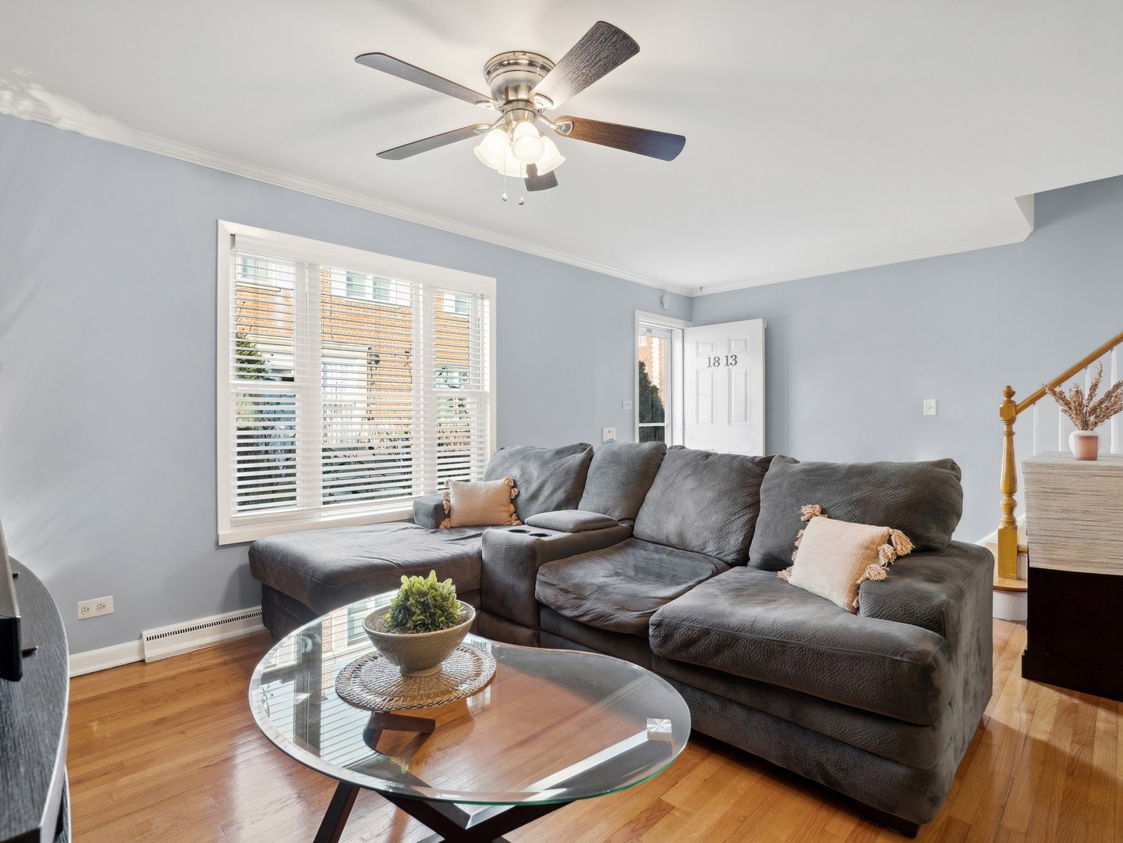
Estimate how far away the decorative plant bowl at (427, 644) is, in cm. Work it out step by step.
Endpoints: (363, 623), (476, 615)
Physical span: about 27.6 cm
Apparent span = sqrt((476 - 363)^2 + (623 - 615)^2) = 113 px
Focal length: about 560 px
Distance from the camera = focal length * physical span / apparent span = 560 * 27.6 / 113 = 136.8 cm
